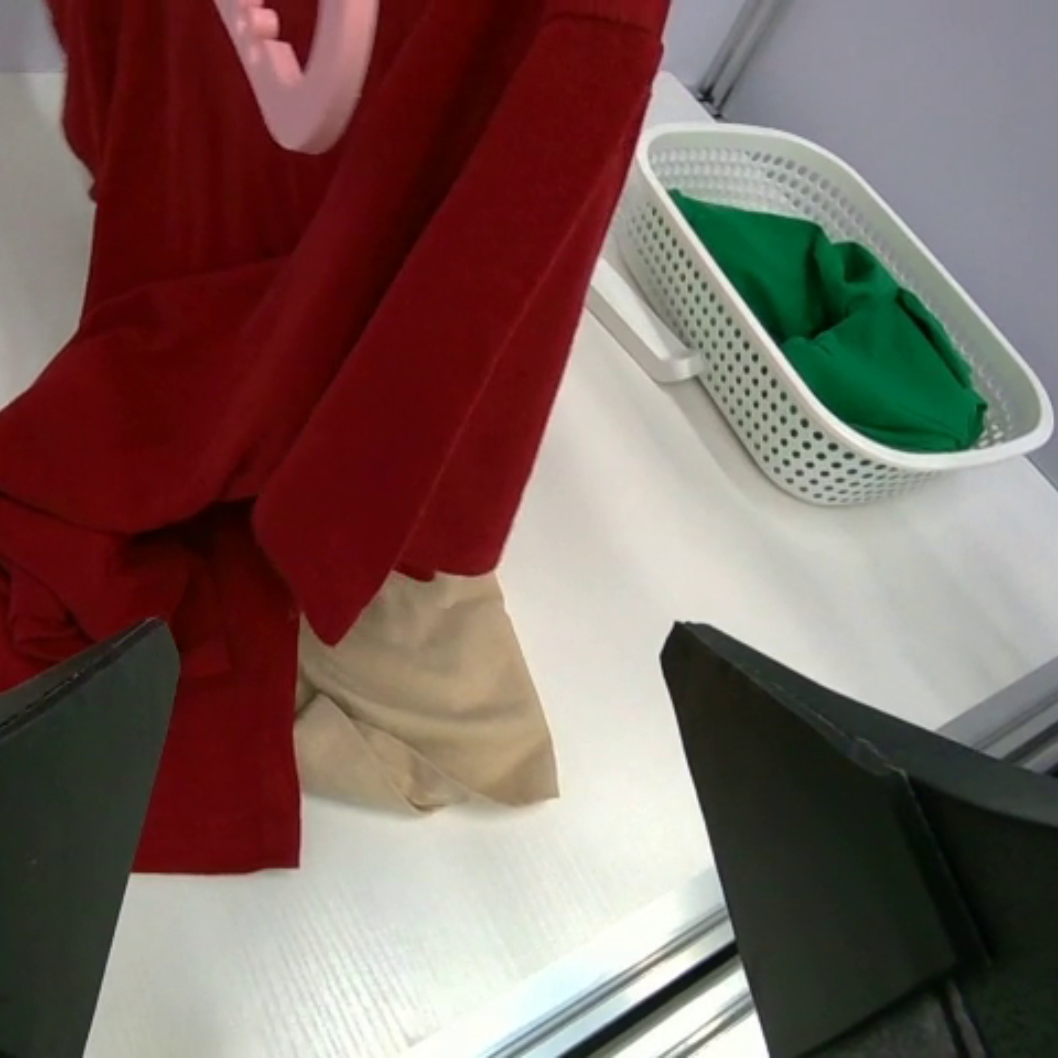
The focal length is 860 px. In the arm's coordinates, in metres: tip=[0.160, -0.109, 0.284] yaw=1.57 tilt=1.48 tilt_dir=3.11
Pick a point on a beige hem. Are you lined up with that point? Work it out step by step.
Beige hem: pixel (433, 706)
Spot straight below the gripper: (257, 934)
Gap right in the picture: about 0.074 m
Gap up in the picture: about 0.110 m
Picture right, in the arm's axes = (cos(yaw), sin(yaw)) = (cos(1.57), sin(1.57)) = (0.001, 1.000)
Picture up, in the arm's axes = (-sin(yaw), cos(yaw)) = (-1.000, 0.001)
Move = gap right * picture right + gap up * picture up = 0.074 * (0.001, 1.000) + 0.110 * (-1.000, 0.001) = (-0.110, 0.074) m
New position = tip + move = (0.160, -0.109) + (-0.110, 0.074) = (0.050, -0.035) m
Distance to move = sqrt((-0.110)^2 + 0.074^2) = 0.133 m
Lined up (within 0.02 m)? 0.133 >= 0.02, so no
